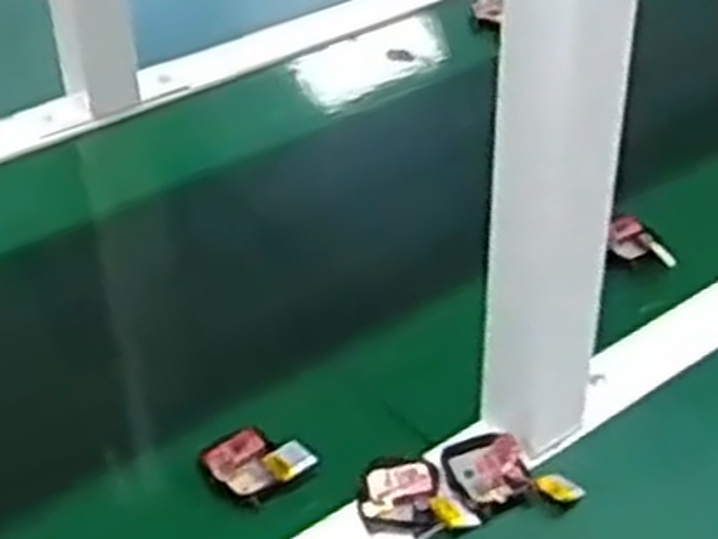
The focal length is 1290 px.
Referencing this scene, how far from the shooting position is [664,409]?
65.3 cm

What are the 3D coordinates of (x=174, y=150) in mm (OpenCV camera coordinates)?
(-132, -86, 961)

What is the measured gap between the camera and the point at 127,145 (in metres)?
0.955

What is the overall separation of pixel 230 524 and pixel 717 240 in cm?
44.9

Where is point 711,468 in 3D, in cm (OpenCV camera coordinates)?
(17.6, 9.9, 62.5)

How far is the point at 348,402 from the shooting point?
0.698 m

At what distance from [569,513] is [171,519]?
19.1 cm

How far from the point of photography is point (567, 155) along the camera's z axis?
0.553 metres

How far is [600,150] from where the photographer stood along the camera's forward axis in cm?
55.4

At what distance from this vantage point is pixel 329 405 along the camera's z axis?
27.21 inches

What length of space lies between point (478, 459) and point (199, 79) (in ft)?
1.405

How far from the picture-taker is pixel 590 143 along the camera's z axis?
550 mm

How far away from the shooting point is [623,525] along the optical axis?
59.4 centimetres

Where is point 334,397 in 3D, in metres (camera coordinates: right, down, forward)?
(-0.012, 0.070, 0.705)

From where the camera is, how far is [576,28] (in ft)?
1.681
